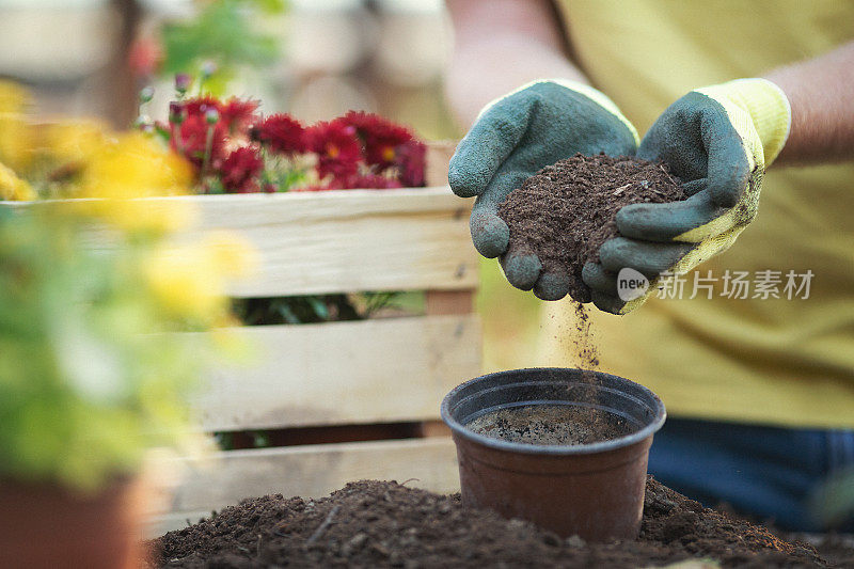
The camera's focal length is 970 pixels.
which farther the yellow glove cuff at (x=757, y=111) vs the wooden crate at (x=339, y=349) = The wooden crate.
straight-line distance the yellow glove cuff at (x=757, y=111) to the wooden crate at (x=339, y=349) = 351 mm.
object width the terracotta pot at (x=557, y=471) = 120 mm.
d(the gardening glove at (x=710, y=179), the terracotta pot at (x=557, y=471)) = 191 mm.
